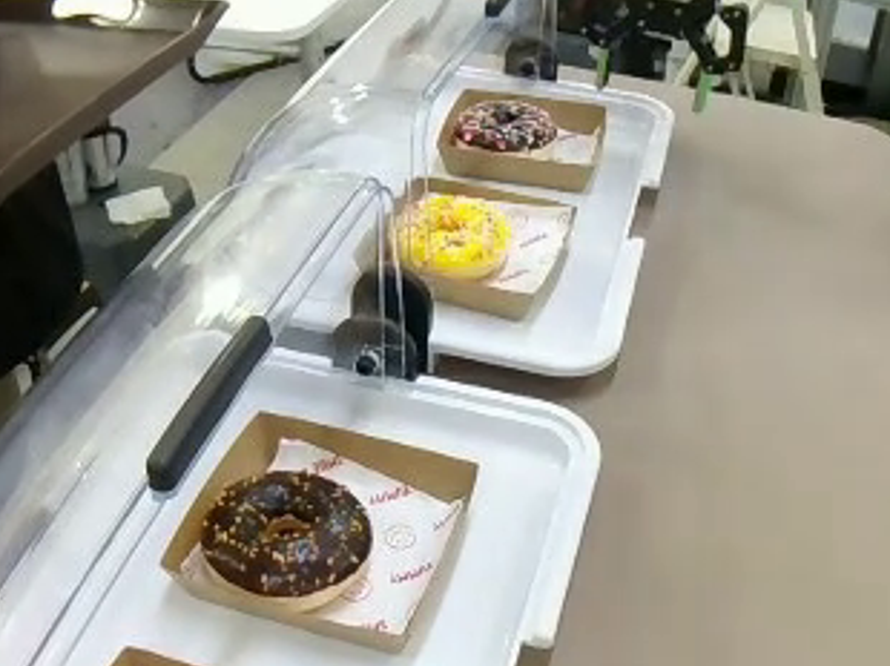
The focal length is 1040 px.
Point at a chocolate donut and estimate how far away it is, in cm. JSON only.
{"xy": [285, 535], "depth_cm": 54.1}
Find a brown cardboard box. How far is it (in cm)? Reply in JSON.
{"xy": [446, 477], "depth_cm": 60.0}
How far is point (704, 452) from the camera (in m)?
0.676
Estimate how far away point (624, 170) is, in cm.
91.6
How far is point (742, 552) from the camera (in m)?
0.615
